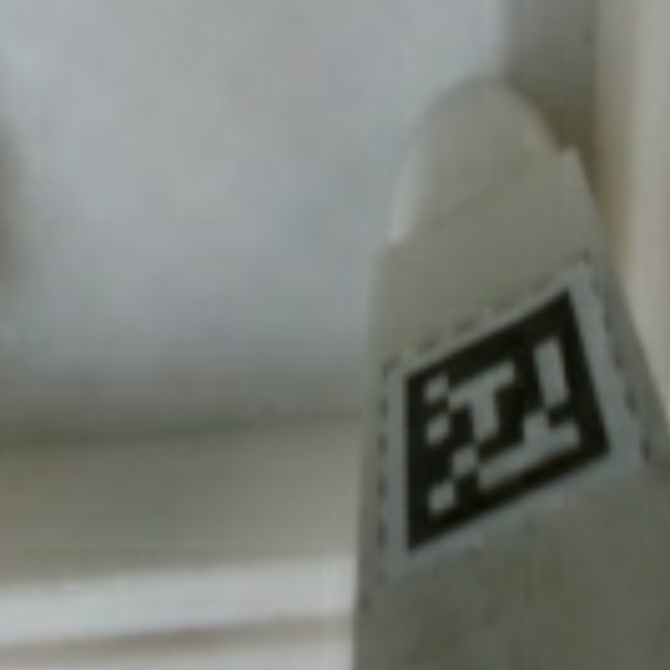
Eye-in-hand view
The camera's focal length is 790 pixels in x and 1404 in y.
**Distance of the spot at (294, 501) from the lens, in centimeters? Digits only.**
14.4

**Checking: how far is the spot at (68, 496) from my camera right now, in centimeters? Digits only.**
15.3

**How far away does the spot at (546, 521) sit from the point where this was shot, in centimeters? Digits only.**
7.3

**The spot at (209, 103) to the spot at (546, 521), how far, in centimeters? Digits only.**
8.4

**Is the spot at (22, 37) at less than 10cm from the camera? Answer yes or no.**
no

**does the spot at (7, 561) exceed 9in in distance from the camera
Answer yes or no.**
no

